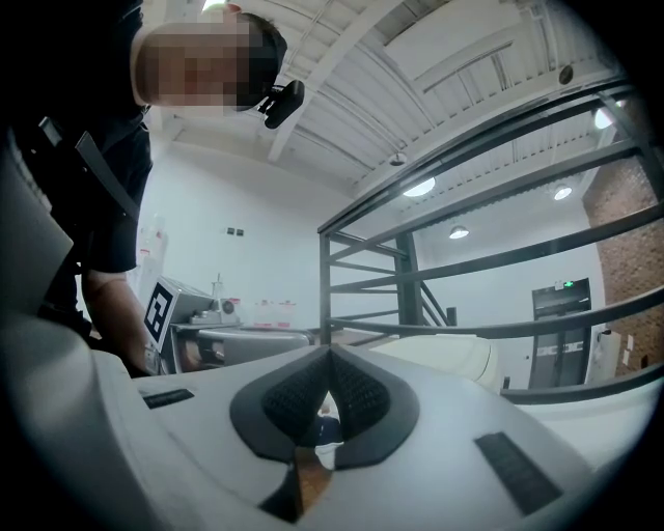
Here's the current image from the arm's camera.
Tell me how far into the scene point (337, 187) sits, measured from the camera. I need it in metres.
3.576 m
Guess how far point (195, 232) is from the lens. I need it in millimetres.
1833 mm
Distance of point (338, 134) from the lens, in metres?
2.481 m
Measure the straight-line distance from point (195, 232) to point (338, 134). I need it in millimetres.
2986 mm
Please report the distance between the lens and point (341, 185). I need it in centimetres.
366.3 cm
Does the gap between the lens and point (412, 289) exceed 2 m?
no
